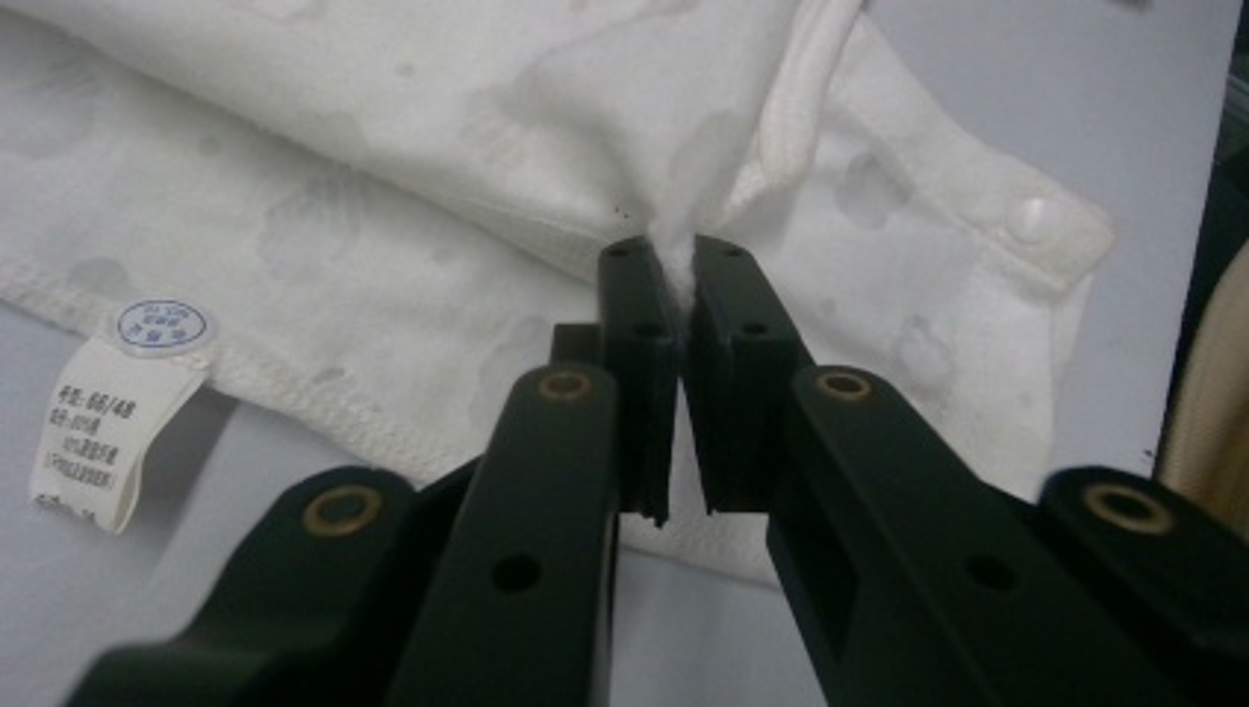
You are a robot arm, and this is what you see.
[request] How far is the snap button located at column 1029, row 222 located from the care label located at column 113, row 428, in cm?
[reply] 17.1 centimeters
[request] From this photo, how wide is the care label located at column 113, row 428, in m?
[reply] 0.018 meters
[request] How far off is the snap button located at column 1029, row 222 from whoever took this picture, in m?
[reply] 0.133 meters
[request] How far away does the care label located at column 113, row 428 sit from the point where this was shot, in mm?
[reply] 96 millimeters
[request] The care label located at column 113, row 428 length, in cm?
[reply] 3.3 centimeters
